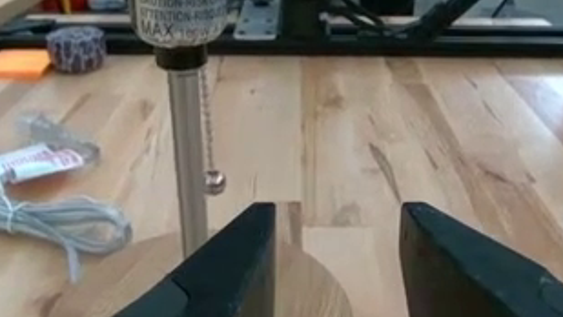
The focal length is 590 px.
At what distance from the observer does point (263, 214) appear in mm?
99

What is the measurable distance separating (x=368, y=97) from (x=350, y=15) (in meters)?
0.184

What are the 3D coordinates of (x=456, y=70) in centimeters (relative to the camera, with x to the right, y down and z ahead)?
(19.9, -10.1, 66.2)

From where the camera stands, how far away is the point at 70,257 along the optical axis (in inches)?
14.25

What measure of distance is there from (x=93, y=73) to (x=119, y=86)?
0.172 feet

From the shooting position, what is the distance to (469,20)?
2.542ft

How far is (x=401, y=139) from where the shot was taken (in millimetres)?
507

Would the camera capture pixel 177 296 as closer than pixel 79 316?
Yes

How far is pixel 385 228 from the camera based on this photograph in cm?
39.3

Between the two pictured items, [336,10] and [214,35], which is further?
[336,10]

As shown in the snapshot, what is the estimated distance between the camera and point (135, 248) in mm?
318

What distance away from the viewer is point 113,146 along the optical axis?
49.3 centimetres

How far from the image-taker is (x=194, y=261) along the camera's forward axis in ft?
0.258

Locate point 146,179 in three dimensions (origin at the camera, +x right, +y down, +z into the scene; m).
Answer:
(-0.101, 0.015, 0.448)

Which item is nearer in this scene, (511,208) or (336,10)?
(511,208)

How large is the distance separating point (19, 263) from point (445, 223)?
0.329 meters

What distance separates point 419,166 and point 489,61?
289 mm
